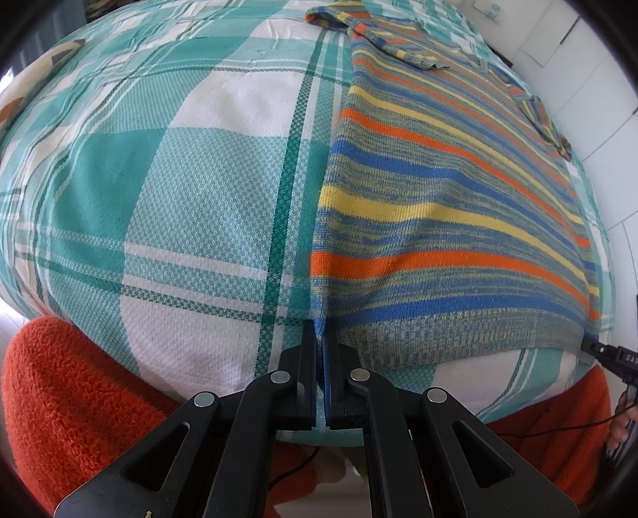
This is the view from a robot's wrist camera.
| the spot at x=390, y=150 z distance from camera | 125 millimetres |
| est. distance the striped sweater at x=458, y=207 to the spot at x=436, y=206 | 18 millimetres |
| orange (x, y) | no orange in view |
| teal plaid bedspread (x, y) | x=179, y=199 |
